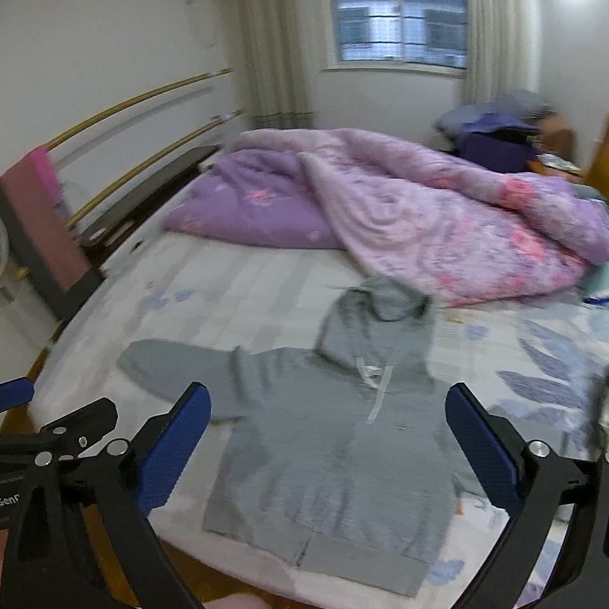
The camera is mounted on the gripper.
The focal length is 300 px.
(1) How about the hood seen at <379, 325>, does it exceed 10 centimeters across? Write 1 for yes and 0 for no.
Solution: 1
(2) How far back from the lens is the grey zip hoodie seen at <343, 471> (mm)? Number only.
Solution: 471
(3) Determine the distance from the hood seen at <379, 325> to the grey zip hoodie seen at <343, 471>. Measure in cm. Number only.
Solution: 34.1
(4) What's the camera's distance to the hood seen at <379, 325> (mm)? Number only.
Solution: 691
